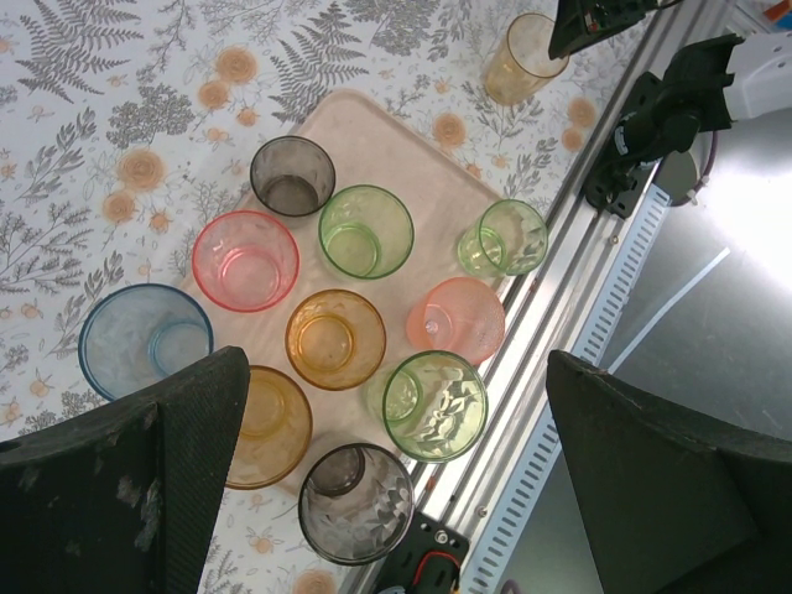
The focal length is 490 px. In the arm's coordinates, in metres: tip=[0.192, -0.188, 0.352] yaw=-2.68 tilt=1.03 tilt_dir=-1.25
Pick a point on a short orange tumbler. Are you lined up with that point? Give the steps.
Short orange tumbler: at (460, 318)
Spot straight below the gripper: (320, 365)
Error right in the image: about 0.135 m
Error up in the image: about 0.045 m
Image right, in the arm's axes = (cos(yaw), sin(yaw)) = (cos(-2.68), sin(-2.68)) = (-0.895, -0.445)
Image up, in the arm's axes = (-sin(yaw), cos(yaw)) = (0.445, -0.895)
Move = error right * image right + error up * image up = 0.135 * (-0.895, -0.445) + 0.045 * (0.445, -0.895) = (-0.101, -0.100) m
Target = tip + move = (0.192, -0.188) + (-0.101, -0.100) = (0.091, -0.288) m
Length of the move = sqrt((-0.101)^2 + (-0.100)^2) = 0.142 m
Lined up (within 0.02 m)? 0.142 >= 0.02, so no
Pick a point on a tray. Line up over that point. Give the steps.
Tray: at (373, 149)
Spot straight below the gripper: (320, 365)
Error right in the image: about 0.051 m
Error up in the image: about 0.230 m
Image right, in the arm's axes = (cos(yaw), sin(yaw)) = (cos(-2.68), sin(-2.68)) = (-0.895, -0.445)
Image up, in the arm's axes = (-sin(yaw), cos(yaw)) = (0.445, -0.895)
Move = error right * image right + error up * image up = 0.051 * (-0.895, -0.445) + 0.230 * (0.445, -0.895) = (0.057, -0.229) m
Target = tip + move = (0.192, -0.188) + (0.057, -0.229) = (0.249, -0.417) m
Length of the move = sqrt(0.057^2 + (-0.229)^2) = 0.236 m
Lined up already (within 0.02 m)? 0.236 >= 0.02, so no
